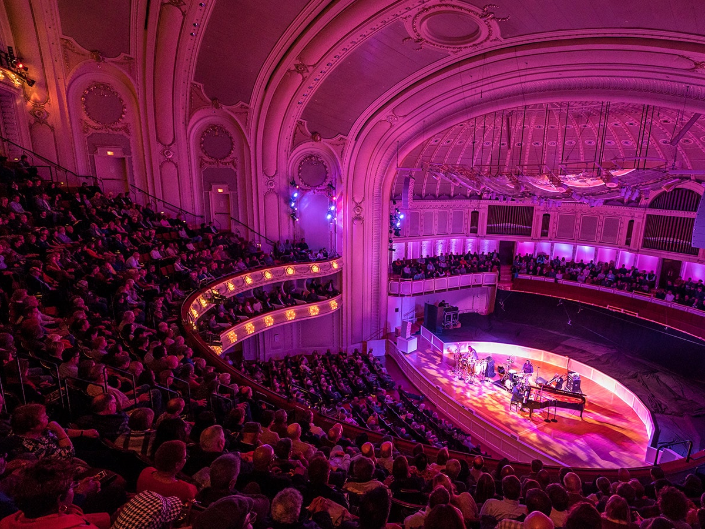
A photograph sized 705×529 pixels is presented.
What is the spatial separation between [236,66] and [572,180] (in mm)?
11161

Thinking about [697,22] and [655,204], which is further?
[655,204]

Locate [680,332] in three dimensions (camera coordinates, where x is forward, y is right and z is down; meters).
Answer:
(15.47, 13.47, 2.79)

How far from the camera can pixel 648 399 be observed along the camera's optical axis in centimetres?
1360

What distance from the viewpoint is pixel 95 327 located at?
266 inches

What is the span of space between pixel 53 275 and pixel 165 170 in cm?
848

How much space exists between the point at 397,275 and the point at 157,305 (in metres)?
13.7

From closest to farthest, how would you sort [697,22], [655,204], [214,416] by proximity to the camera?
[214,416]
[697,22]
[655,204]

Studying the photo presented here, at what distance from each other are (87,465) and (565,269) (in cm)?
2252

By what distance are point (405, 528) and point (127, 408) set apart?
10.6 ft

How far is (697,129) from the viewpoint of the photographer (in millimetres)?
13946

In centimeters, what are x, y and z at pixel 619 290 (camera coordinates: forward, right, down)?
(1874, 1310, 128)

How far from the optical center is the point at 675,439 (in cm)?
1119

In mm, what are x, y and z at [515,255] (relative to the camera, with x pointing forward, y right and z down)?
(23928, 10006, -517)

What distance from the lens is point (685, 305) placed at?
53.1ft

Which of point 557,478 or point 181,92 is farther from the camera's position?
point 181,92

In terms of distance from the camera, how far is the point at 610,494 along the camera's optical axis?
4.59m

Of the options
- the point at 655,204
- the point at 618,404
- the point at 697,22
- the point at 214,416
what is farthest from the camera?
the point at 655,204

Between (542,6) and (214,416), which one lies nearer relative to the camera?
(214,416)

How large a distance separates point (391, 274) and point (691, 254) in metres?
13.9

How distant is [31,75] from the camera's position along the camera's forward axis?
12990 millimetres

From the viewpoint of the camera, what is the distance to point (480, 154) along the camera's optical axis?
21259 millimetres

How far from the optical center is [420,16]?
971 cm
